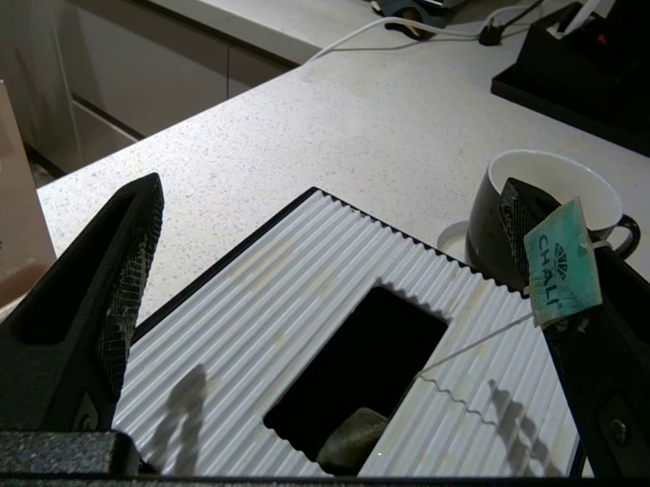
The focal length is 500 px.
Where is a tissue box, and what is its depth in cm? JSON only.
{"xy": [260, 296], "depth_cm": 17.6}
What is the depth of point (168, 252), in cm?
39.6
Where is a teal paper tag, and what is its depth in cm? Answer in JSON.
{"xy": [563, 264], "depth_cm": 9.9}
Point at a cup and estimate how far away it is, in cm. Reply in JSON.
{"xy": [490, 237], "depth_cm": 34.9}
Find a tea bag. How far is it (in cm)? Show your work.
Position in the image: (353, 436)
Opposite edges: (334, 430), (369, 452)
Size in pixels = sqrt((369 - 334)^2 + (452 - 430)^2) = 41 px
True size ≈ 1.2 cm
Depth = focal length * true size / size in pixels = 500 * 1.2 / 41 = 14.6 cm
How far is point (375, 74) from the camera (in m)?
0.675
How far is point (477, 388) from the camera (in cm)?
15.9
